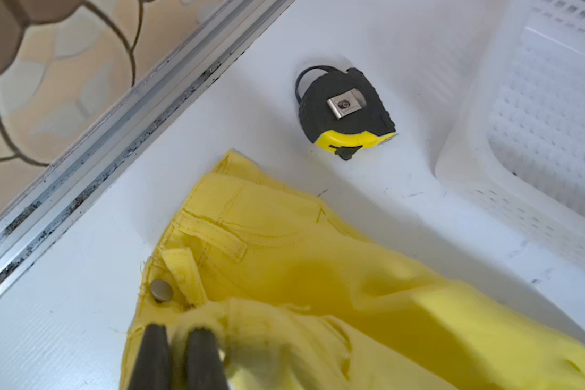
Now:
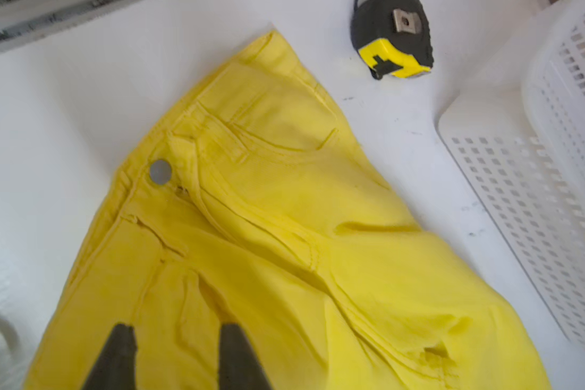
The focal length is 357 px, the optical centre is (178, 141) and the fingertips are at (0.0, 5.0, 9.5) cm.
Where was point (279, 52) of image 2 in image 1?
[241, 165]
